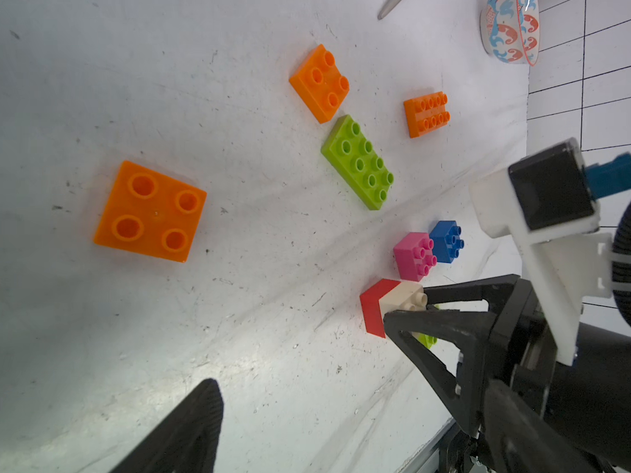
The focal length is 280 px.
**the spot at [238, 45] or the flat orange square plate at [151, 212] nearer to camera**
The flat orange square plate at [151, 212]

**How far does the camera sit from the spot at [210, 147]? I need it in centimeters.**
14.7 cm

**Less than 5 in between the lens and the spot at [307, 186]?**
Nope

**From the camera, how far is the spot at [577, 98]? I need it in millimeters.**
500 mm

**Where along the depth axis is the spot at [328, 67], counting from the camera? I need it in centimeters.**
17.4 cm

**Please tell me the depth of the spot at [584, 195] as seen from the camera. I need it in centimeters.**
10.7 cm

